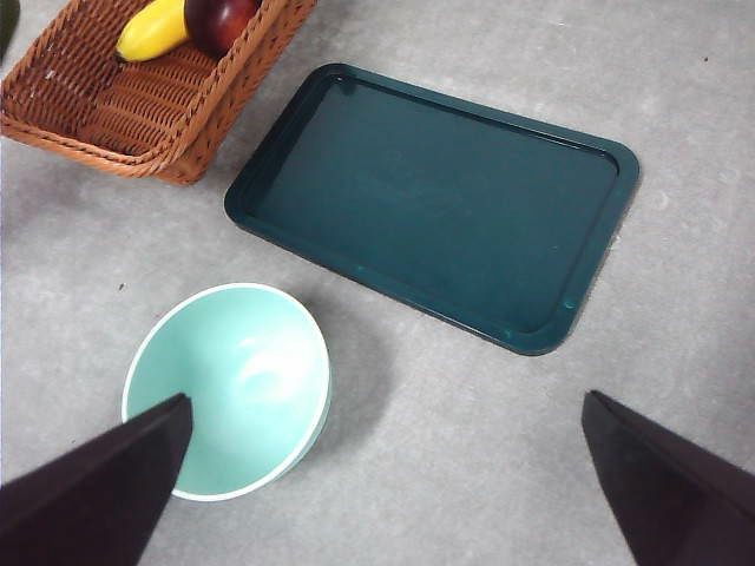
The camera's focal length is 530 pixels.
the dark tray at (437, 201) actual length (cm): 27.0
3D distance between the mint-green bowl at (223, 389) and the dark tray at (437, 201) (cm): 19.2
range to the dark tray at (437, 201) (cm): 37.5
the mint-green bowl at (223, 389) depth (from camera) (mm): 344
